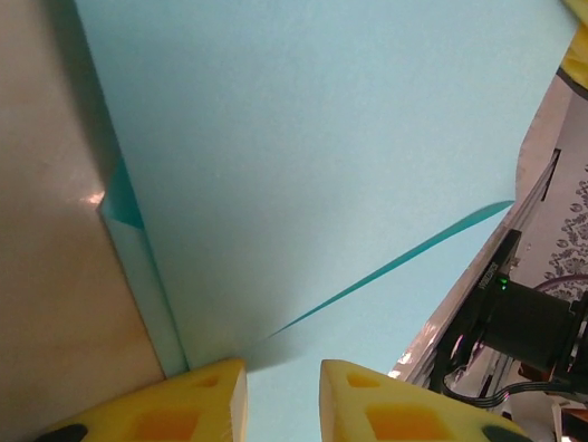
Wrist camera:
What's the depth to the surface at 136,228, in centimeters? 6.0 cm
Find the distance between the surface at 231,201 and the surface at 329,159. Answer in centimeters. 2.3 cm
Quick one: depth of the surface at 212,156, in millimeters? 62 mm
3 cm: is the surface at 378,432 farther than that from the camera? yes
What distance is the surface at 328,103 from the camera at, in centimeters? 7.5 cm
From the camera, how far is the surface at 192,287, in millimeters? 73 mm
